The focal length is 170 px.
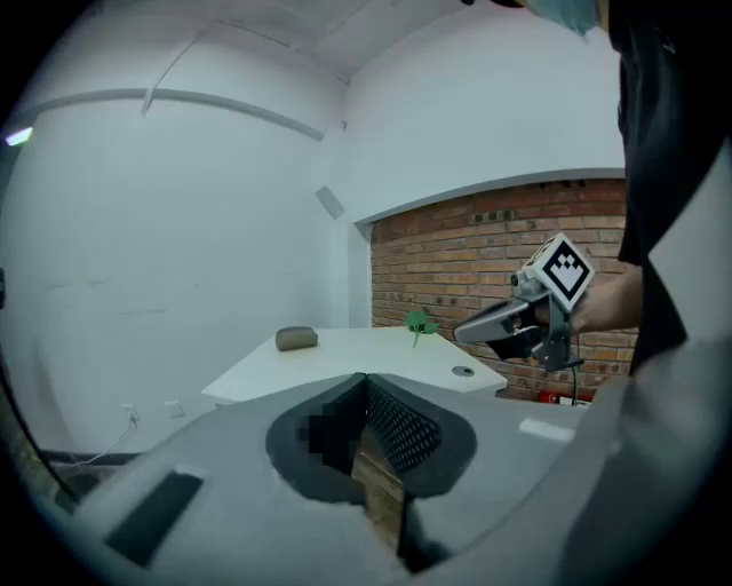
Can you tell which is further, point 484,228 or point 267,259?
point 267,259

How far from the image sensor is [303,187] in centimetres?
102.8

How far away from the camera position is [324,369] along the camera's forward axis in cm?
49.5

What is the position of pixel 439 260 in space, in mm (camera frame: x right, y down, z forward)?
(399, -163, 881)

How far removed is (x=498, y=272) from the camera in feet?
2.215

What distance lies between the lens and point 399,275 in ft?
3.522

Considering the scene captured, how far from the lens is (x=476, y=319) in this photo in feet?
0.662

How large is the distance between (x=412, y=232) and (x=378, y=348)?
27.85 inches

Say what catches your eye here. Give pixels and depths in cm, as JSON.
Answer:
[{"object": "case", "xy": [295, 338], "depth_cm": 62.0}]

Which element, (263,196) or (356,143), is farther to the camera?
(356,143)

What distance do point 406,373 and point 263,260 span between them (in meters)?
0.916

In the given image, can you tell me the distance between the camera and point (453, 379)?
16.03 inches

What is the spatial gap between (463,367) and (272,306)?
0.968 meters

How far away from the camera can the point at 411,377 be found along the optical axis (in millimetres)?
443

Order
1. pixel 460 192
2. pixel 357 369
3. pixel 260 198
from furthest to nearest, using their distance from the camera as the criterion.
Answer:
pixel 260 198 > pixel 460 192 > pixel 357 369

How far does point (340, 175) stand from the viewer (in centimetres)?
105.5

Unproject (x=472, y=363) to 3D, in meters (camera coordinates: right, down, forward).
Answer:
(0.344, 0.234, 0.478)

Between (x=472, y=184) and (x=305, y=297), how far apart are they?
1.083 m
